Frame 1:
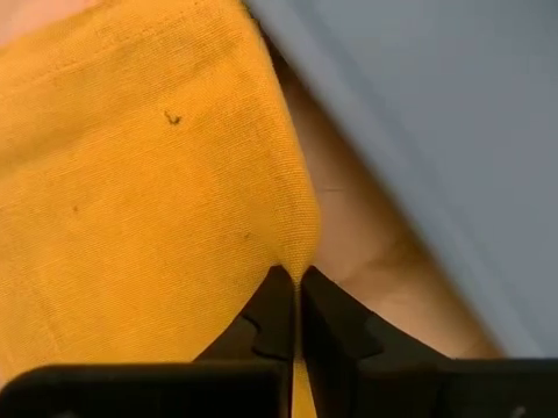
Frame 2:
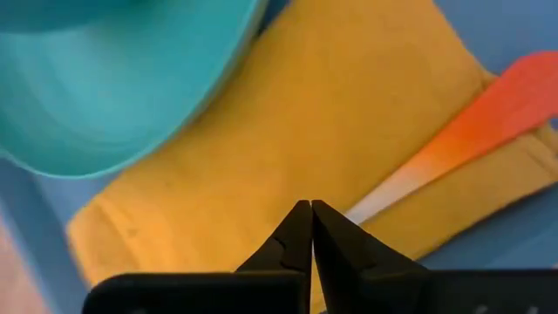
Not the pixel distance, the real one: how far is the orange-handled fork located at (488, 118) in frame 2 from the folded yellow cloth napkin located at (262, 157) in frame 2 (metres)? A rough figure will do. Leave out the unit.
0.09
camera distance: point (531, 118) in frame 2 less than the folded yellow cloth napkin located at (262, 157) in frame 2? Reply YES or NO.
YES.
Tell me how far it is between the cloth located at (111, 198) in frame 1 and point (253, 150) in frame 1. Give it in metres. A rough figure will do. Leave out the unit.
0.05
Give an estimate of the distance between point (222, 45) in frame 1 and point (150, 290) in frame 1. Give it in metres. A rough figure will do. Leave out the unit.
0.09
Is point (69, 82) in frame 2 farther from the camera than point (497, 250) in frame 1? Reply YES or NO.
YES.
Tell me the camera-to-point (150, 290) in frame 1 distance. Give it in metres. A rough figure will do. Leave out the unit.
0.13
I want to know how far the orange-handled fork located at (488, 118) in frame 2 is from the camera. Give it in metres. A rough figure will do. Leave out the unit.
0.09
